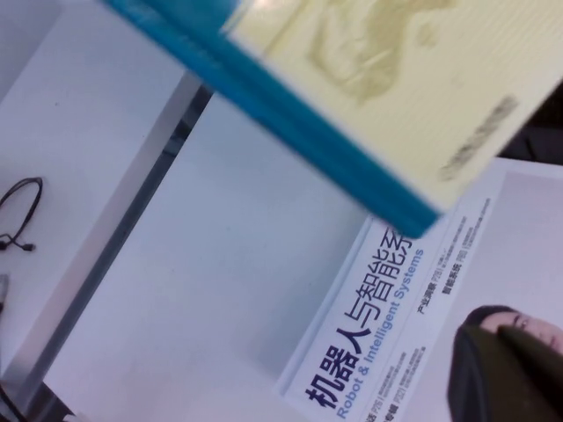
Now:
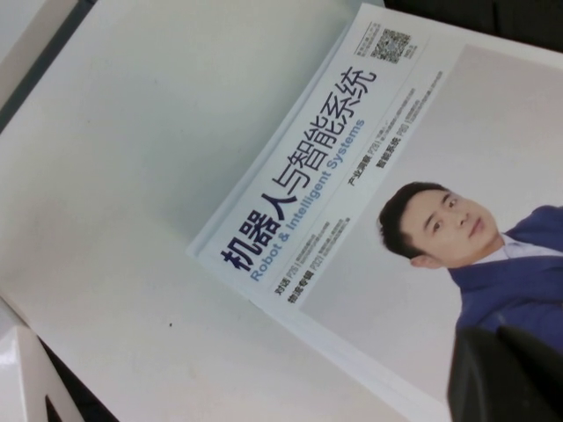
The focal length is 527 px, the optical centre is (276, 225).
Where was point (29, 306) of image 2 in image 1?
out of view
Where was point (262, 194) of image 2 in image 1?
[337, 329]
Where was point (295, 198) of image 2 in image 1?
[368, 330]
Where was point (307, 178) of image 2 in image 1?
[377, 310]
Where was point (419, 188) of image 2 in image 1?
[488, 311]
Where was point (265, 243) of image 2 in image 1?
[346, 379]
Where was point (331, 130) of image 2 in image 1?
[393, 261]
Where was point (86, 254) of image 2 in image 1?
[178, 399]
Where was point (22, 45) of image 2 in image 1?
[109, 209]
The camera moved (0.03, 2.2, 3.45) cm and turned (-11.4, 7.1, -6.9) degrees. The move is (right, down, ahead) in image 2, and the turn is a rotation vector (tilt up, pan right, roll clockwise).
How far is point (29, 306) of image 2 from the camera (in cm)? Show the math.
Same point in image 1: out of view, so can't triangulate
Estimated depth ≈ 48.4 cm
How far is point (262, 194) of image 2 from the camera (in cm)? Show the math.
Same point in image 1: (337, 329)
Lens distortion: small
Without the rotation = (337, 329) rotated by (11.4, -7.1, 6.9) degrees = (264, 225)
Disparity in y = 225 - 194 = 31 px
Pixels from centre = 225 - 225 = 0 px
Depth = (focal length · move down - pixels from centre · move ahead) / disparity = (527 · 2.2 - 0 · 3.45) / 31 = (1159.4 - 0) / 31 = 1159.4 / 31 = 37.4 cm
